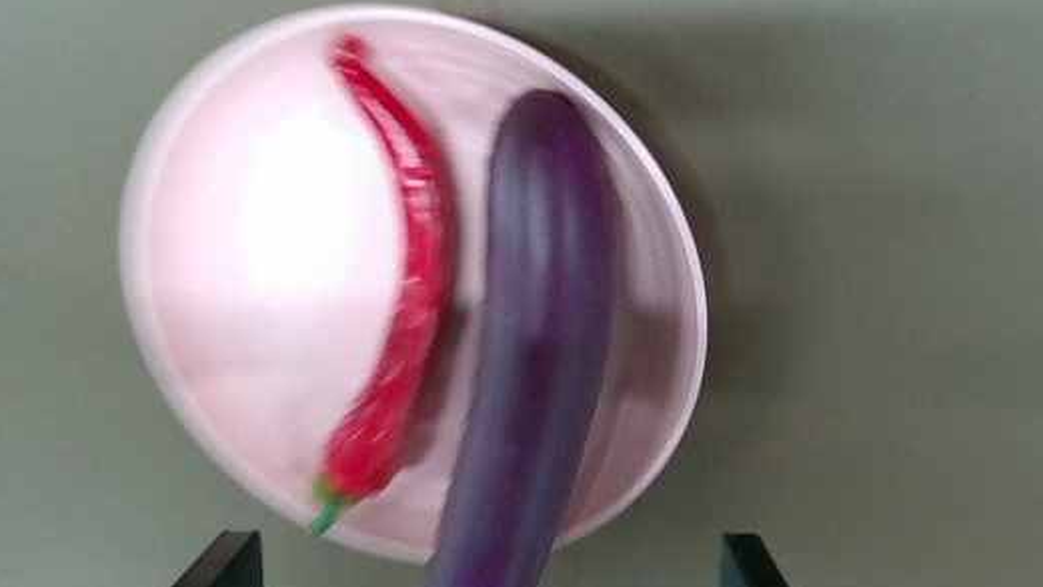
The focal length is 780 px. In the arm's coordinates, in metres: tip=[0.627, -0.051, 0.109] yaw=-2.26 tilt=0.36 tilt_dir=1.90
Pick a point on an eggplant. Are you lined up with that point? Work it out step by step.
Eggplant: pixel (519, 391)
Where the gripper would land: (548, 389)
Error right in the picture ≈ -0.009 m
Error up in the picture ≈ -0.001 m
Picture right, in the arm's axes = (cos(yaw), sin(yaw)) = (cos(-2.26), sin(-2.26)) = (-0.636, -0.772)
Picture up, in the arm's axes = (-sin(yaw), cos(yaw)) = (0.772, -0.636)
Move = error right × picture right + error up × picture up = -0.009 × (-0.636, -0.772) + (-0.001) × (0.772, -0.636) = (0.005, 0.008) m
Target = tip + move = (0.627, -0.051) + (0.005, 0.008) = (0.632, -0.043) m
Distance to move = √(0.005² + 0.008²) = 0.009 m
Lined up (within 0.02 m)? 0.009 < 0.02, so yes
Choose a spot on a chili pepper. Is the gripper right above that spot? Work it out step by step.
Chili pepper: pixel (403, 311)
Where the gripper would land: (548, 389)
Error right in the picture ≈ -0.060 m
Error up in the picture ≈ -0.001 m
Picture right, in the arm's axes = (cos(yaw), sin(yaw)) = (cos(-2.26), sin(-2.26)) = (-0.636, -0.772)
Picture up, in the arm's axes = (-sin(yaw), cos(yaw)) = (0.772, -0.636)
Move = error right × picture right + error up × picture up = -0.060 × (-0.636, -0.772) + (-0.001) × (0.772, -0.636) = (0.037, 0.047) m
Target = tip + move = (0.627, -0.051) + (0.037, 0.047) = (0.664, -0.004) m
Distance to move = √(0.037² + 0.047²) = 0.060 m
Lined up (within 0.02 m)? 0.060 ≥ 0.02, so no
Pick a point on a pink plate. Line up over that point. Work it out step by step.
Pink plate: pixel (217, 251)
Where the gripper would land: (548, 389)
Error right in the picture ≈ -0.130 m
Error up in the picture ≈ 0.019 m
Picture right, in the arm's axes = (cos(yaw), sin(yaw)) = (cos(-2.26), sin(-2.26)) = (-0.636, -0.772)
Picture up, in the arm's axes = (-sin(yaw), cos(yaw)) = (0.772, -0.636)
Move = error right × picture right + error up × picture up = -0.130 × (-0.636, -0.772) + 0.019 × (0.772, -0.636) = (0.097, 0.088) m
Target = tip + move = (0.627, -0.051) + (0.097, 0.088) = (0.724, 0.037) m
Distance to move = √(0.097² + 0.088²) = 0.131 m
Lined up before moving (within 0.02 m)? 0.131 ≥ 0.02, so no
